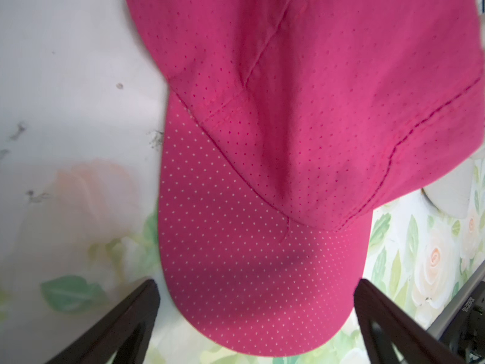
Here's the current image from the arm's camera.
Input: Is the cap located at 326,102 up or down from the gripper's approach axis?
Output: up
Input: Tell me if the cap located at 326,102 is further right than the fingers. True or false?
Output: true
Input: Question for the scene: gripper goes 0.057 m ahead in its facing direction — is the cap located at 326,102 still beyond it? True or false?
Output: false
